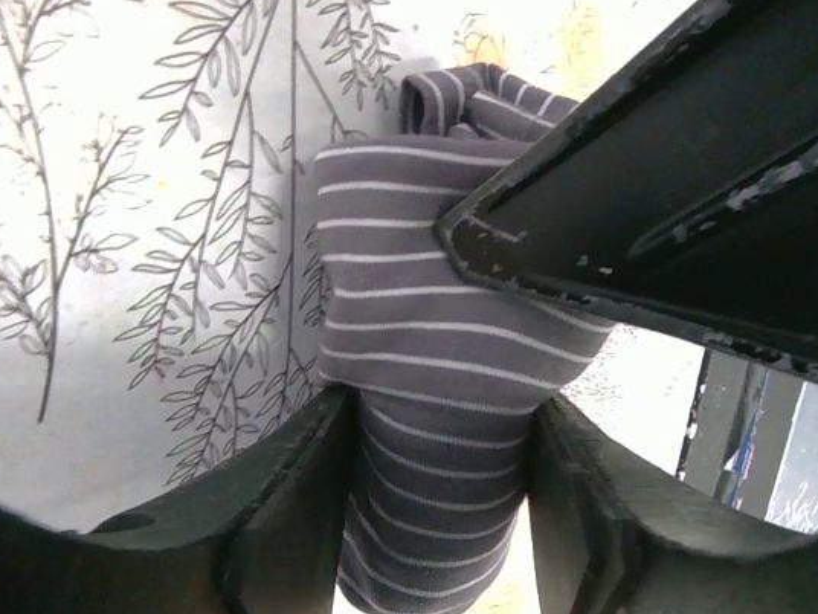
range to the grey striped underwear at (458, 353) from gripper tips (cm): 3
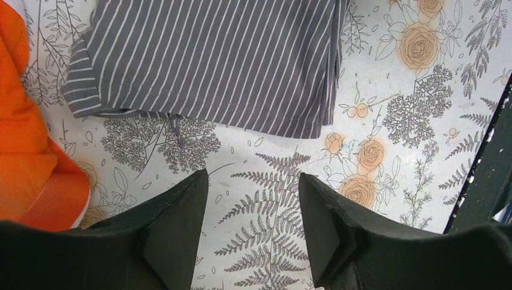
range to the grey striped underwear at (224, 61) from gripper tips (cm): 11
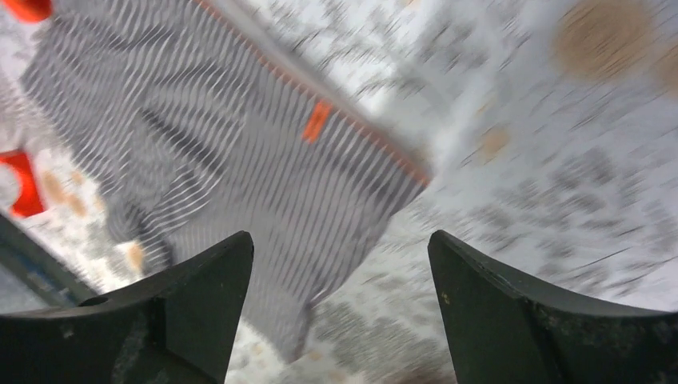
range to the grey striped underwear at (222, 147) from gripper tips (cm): 17
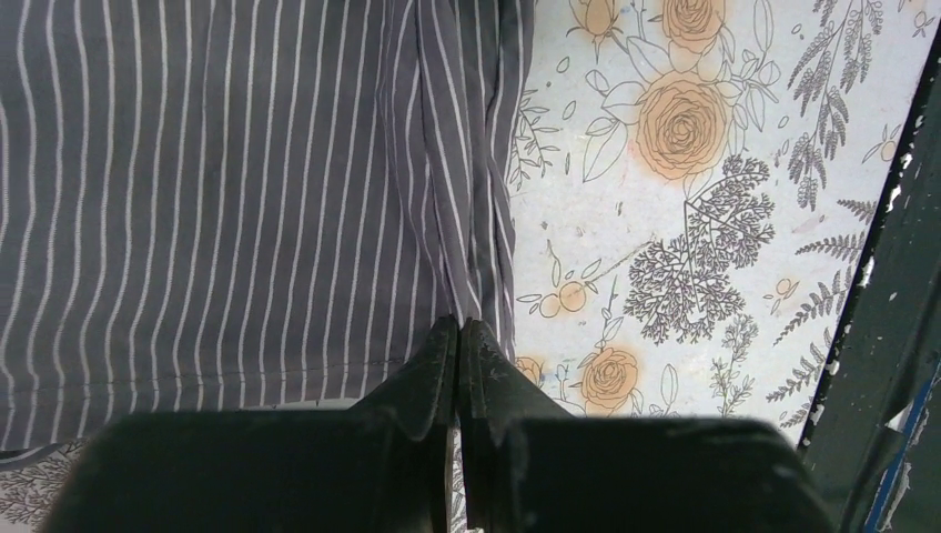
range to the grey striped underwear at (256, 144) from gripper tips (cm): 9
